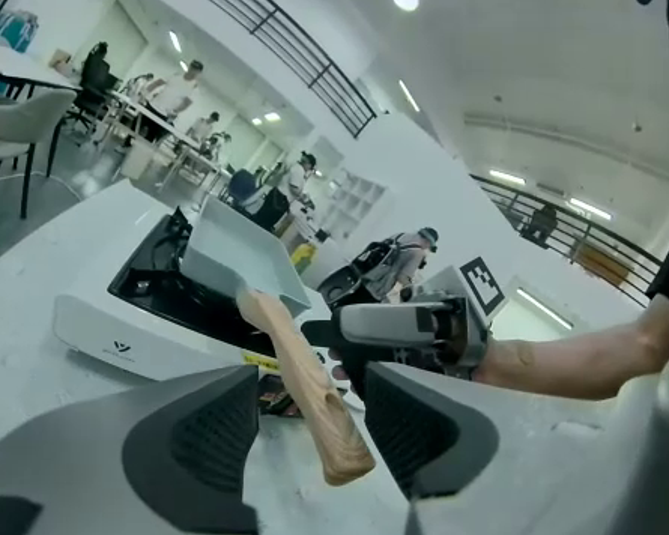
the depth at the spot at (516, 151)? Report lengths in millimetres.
about 4887 millimetres
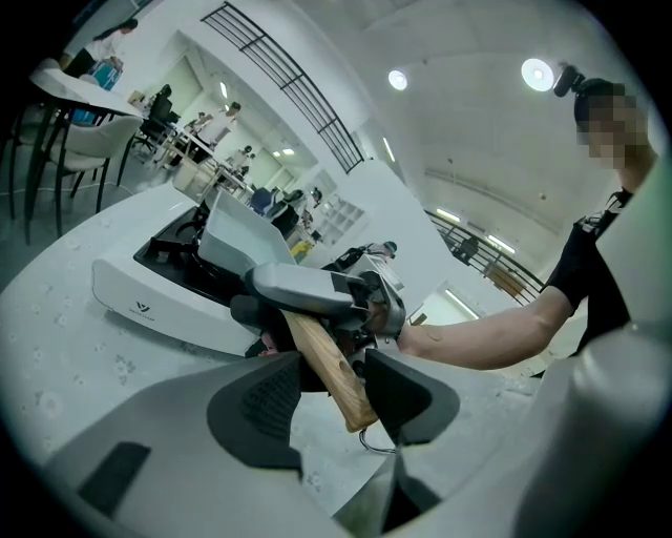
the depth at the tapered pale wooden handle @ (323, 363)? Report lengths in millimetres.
about 105 millimetres
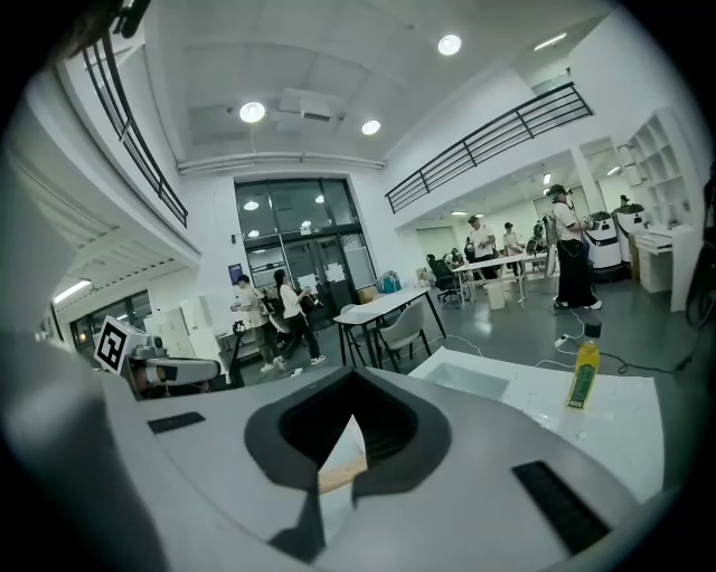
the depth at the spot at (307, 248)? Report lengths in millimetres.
about 4554 millimetres
